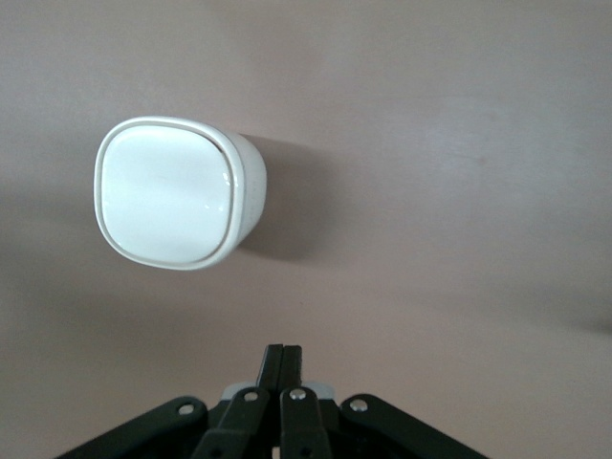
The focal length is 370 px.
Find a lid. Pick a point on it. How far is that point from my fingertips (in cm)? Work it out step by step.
Where the fingertips would meet: at (287, 356), depth ≈ 15.5 cm
Lid: at (164, 179), depth ≈ 30.7 cm
Forward = object depth - fingertip depth = 30.7 - 15.5 = 15.2 cm
Right of the fingertips ≈ -11.2 cm
Down from the fingertips ≈ -9.6 cm
Straight-line distance = sqrt(forward^2 + right^2 + down^2) = sqrt(15.2^2 + (-11.2)^2 + (-9.6)^2) = 21.2 cm
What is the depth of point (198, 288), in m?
0.473
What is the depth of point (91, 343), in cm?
50.6
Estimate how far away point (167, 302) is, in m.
0.481
